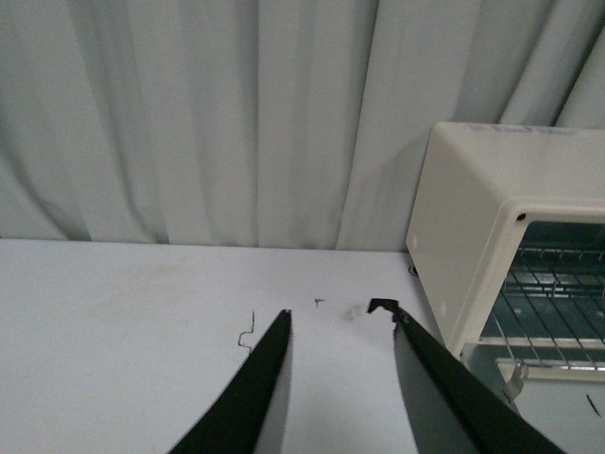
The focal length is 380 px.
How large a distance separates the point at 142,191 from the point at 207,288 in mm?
156

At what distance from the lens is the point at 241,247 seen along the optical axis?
1.822 ft

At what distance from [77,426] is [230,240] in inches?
11.17

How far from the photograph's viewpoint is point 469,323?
0.340m

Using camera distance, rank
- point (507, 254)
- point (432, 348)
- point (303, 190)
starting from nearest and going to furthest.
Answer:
point (432, 348), point (507, 254), point (303, 190)

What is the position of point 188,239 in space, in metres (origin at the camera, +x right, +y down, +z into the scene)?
(-0.163, 0.011, 0.542)

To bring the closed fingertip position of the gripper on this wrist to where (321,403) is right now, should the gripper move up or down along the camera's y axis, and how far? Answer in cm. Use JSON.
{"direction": "down", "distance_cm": 14.0}

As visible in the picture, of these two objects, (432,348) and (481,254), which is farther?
(481,254)

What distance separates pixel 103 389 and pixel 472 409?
1.286 ft

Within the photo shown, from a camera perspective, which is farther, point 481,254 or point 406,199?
point 406,199

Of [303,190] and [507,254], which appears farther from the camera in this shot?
[303,190]

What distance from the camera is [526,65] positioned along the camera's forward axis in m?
0.409

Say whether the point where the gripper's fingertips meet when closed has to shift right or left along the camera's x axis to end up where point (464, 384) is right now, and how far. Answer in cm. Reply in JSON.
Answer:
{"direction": "right", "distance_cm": 2.2}

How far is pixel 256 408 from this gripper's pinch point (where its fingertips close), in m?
0.041

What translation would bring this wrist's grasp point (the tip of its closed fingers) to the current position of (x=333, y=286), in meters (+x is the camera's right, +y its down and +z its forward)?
(0.031, 0.048, 0.390)

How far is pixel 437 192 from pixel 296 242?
212mm

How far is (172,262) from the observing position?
52.7 cm

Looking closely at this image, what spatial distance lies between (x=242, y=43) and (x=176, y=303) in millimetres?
307

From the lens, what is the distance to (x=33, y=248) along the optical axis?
550 mm

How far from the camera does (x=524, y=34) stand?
1.303ft

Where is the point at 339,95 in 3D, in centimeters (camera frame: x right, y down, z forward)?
(4.1, -15.1, 41.5)

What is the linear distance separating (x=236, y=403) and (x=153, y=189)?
47.3cm

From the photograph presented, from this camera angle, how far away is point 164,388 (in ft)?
1.202

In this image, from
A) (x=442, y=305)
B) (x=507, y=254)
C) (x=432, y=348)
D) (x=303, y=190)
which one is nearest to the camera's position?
(x=432, y=348)

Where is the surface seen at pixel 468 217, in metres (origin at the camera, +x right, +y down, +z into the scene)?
(0.151, -0.014, 0.341)

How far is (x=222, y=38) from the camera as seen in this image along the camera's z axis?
386 millimetres

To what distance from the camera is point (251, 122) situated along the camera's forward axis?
17.24 inches
